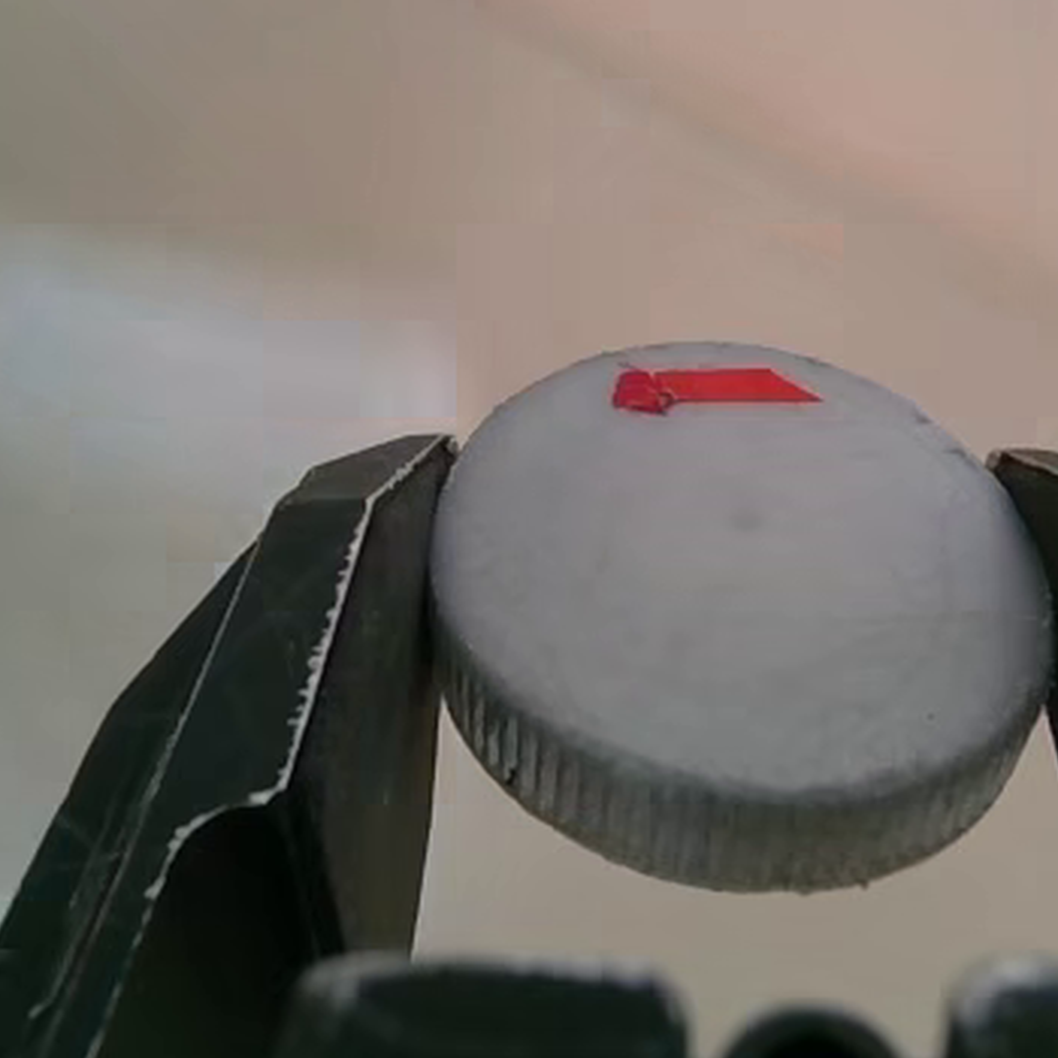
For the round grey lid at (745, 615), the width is 4.3 centimeters.
